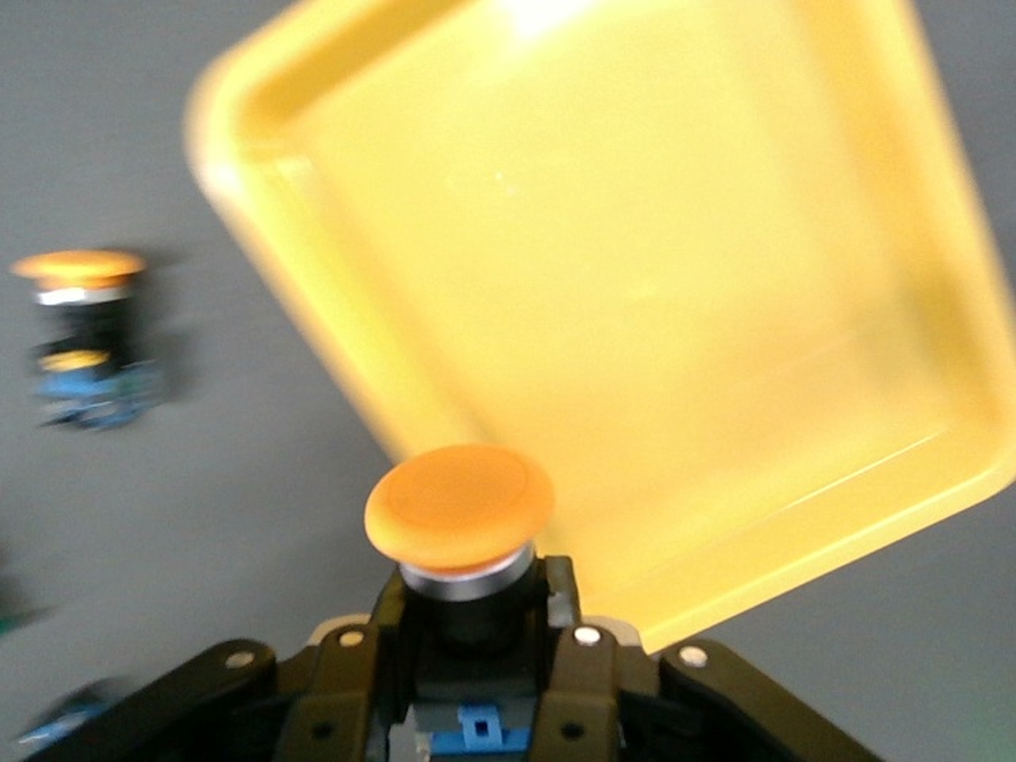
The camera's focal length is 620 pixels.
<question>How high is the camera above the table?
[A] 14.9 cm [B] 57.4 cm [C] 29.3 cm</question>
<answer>C</answer>
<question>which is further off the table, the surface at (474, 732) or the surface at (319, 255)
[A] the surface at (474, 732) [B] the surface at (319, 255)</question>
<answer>A</answer>
